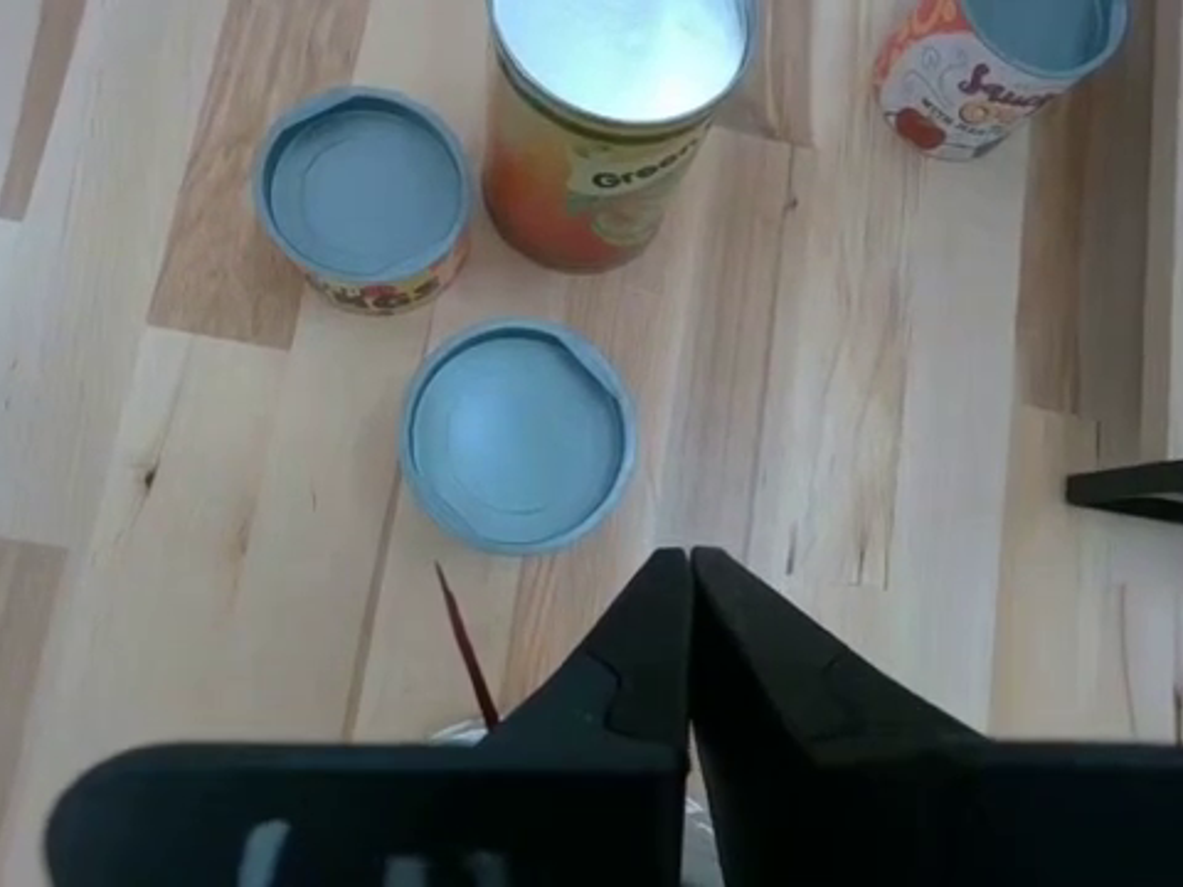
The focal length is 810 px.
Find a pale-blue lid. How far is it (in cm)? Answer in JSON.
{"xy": [516, 437], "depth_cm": 22.7}
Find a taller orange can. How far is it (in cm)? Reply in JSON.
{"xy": [619, 112], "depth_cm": 19.3}
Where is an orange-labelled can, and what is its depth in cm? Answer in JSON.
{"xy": [989, 62], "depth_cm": 26.8}
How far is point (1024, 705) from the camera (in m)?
0.294
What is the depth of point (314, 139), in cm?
25.2
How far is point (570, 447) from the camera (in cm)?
22.8
